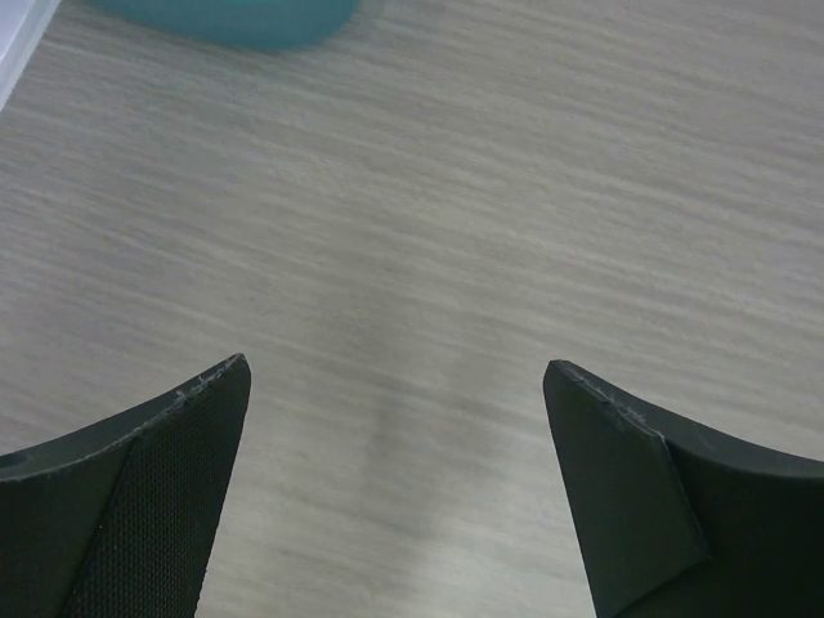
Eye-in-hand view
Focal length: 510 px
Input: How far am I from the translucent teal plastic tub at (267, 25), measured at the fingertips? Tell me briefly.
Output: Something like 244 mm.
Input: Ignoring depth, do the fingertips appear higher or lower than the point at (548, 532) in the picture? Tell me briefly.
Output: In the picture, the fingertips appear higher than the point at (548, 532).
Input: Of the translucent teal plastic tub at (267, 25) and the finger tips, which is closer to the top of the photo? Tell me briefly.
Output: The translucent teal plastic tub at (267, 25) is closer to the top edge than the finger tips.
